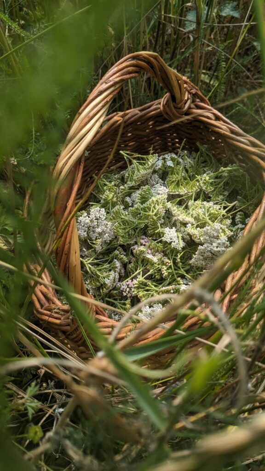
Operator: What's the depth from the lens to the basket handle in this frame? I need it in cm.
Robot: About 59.9 cm.
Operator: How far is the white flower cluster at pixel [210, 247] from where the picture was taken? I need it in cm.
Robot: Somewhere near 65.1 cm.
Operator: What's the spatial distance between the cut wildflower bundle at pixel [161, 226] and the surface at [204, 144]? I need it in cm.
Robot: Approximately 14.9 cm.
